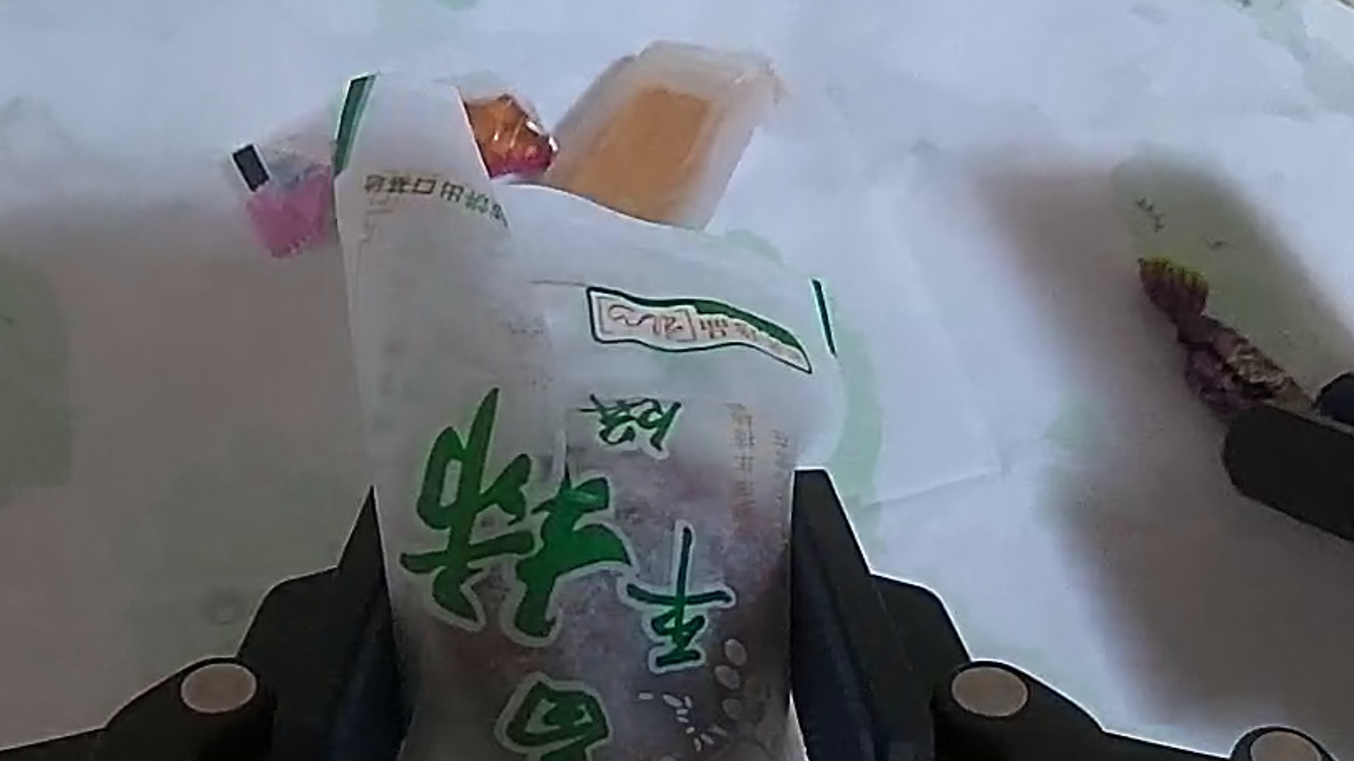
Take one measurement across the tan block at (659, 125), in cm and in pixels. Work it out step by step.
Physical size ≈ 3.8 cm
Edges: (581, 95), (740, 156)
Apparent size = √((740 − 581)² + (156 − 95)²) = 170 px
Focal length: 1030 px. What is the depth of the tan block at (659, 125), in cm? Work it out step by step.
Depth = focal length × physical size ÷ apparent size = 1030 × 3.8 ÷ 170 = 23.0 cm
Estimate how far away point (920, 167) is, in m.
0.235
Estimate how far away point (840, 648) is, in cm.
8.3
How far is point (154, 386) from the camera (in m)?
0.177
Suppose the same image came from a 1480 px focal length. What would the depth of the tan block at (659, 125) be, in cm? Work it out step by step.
Depth = focal length × physical size ÷ apparent size = 1480 × 3.8 ÷ 170 = 33.1 cm
